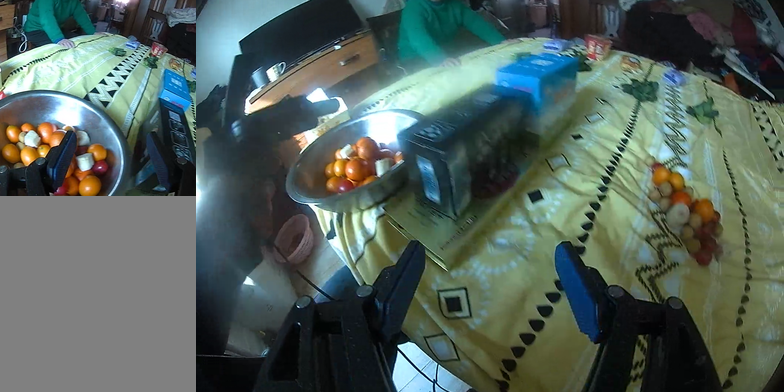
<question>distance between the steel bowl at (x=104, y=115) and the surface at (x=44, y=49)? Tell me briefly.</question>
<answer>Roughly 574 mm in a straight line.</answer>
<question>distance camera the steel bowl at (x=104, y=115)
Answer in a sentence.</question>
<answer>The depth is 309 mm.</answer>
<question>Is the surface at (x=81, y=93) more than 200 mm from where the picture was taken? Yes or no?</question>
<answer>Yes.</answer>
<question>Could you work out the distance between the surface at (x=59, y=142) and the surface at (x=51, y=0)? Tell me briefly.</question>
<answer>Looks like 1057 mm.</answer>
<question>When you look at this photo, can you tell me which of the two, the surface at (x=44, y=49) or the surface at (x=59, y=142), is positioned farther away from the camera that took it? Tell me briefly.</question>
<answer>The surface at (x=44, y=49), by depth.</answer>
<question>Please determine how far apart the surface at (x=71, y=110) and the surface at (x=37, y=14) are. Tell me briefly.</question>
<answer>approx 1046 mm</answer>
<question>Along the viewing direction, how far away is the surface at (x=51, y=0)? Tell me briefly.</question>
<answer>Looks like 835 mm.</answer>
